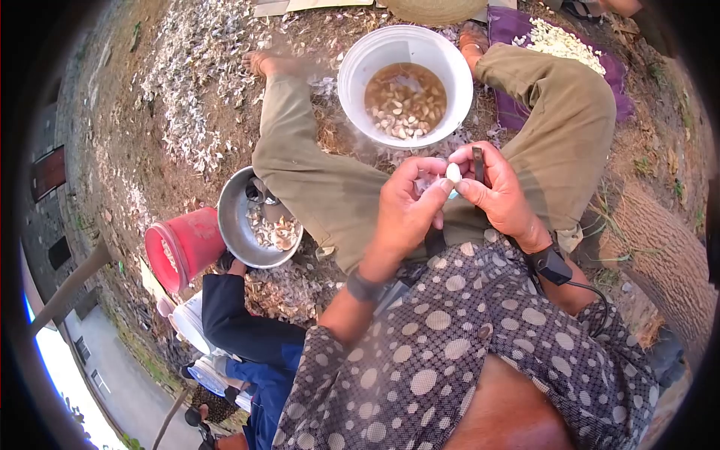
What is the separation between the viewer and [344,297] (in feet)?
1.117

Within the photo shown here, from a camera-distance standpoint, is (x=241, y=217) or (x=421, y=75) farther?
(x=241, y=217)

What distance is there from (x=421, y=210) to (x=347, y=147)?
0.569 metres

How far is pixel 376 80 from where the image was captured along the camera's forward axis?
1.879ft

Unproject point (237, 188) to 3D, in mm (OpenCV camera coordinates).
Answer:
(-530, -170, 780)

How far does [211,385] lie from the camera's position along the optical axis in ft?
3.941

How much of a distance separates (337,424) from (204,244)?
976 millimetres

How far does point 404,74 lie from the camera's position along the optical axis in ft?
1.805

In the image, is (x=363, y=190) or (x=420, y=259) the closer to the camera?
(x=420, y=259)

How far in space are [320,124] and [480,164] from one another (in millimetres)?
653

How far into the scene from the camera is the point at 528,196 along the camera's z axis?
1.019 feet

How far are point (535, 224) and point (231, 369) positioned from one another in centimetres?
103.8

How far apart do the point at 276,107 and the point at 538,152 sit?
23.70 inches

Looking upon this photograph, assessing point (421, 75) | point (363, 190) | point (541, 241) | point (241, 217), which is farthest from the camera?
point (241, 217)

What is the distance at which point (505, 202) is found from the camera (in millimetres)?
243

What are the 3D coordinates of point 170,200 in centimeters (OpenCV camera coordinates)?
(-122.1, -19.2, 98.7)

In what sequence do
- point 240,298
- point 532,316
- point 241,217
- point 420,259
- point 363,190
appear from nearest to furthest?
point 532,316 → point 420,259 → point 363,190 → point 240,298 → point 241,217

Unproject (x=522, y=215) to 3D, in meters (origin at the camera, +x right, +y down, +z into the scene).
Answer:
(0.187, -0.020, 0.244)

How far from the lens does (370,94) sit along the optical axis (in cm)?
59.6

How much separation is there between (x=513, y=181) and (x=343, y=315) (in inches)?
11.85

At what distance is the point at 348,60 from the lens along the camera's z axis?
1.247ft

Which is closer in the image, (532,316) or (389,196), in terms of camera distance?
(532,316)

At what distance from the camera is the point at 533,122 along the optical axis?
0.304m
